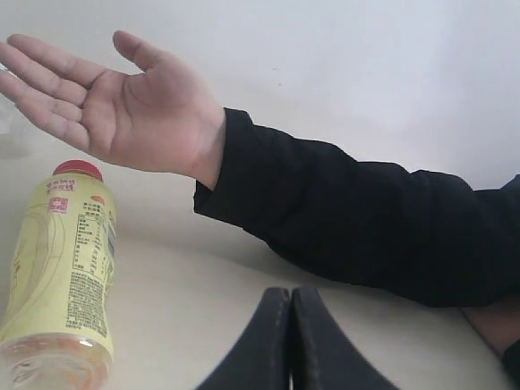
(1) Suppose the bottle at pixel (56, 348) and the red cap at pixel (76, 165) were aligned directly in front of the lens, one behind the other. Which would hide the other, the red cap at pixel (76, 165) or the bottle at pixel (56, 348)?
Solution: the bottle
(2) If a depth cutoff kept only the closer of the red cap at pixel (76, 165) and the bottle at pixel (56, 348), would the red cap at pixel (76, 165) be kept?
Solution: no
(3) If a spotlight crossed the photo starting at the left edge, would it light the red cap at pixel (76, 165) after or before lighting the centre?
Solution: before
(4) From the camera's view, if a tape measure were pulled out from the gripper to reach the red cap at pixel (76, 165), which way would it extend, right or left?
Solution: left
